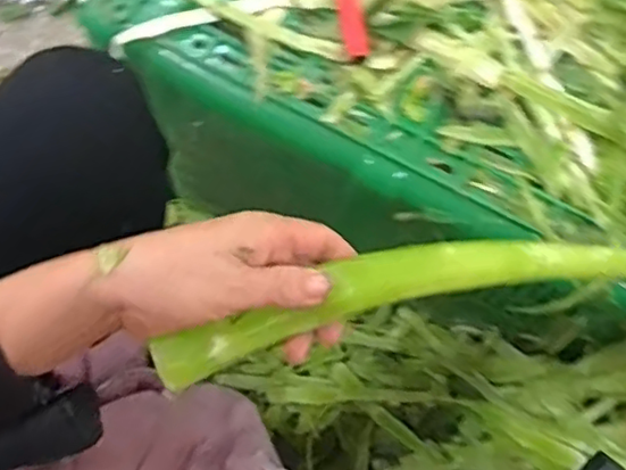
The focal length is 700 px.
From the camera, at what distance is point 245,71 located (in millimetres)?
570

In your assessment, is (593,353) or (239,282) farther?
(593,353)

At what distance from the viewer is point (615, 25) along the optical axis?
59.9cm

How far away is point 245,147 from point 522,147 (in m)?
0.241

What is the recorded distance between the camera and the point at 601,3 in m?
0.604

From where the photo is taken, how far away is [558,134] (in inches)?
22.13

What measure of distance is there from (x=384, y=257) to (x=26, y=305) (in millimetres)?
177

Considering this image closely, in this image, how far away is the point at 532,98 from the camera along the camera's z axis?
57.5 centimetres

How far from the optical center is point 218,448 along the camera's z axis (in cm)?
48.6

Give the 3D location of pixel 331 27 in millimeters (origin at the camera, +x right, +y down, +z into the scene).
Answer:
(15, -177, 586)

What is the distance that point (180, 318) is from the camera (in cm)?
34.9

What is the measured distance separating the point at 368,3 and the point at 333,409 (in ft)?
1.350

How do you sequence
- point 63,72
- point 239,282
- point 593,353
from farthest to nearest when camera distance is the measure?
point 593,353
point 63,72
point 239,282

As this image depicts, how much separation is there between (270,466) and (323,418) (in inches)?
9.93

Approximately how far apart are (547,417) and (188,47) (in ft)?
1.514

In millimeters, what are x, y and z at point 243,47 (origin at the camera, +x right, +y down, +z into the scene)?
(-56, -152, 554)

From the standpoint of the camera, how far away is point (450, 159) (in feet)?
1.817

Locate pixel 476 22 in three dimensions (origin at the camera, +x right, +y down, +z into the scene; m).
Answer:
(0.138, -0.181, 0.588)

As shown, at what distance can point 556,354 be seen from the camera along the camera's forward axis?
645 mm

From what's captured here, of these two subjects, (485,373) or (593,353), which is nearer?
(593,353)

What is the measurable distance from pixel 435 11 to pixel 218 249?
0.343 meters

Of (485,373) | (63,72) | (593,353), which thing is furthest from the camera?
(485,373)
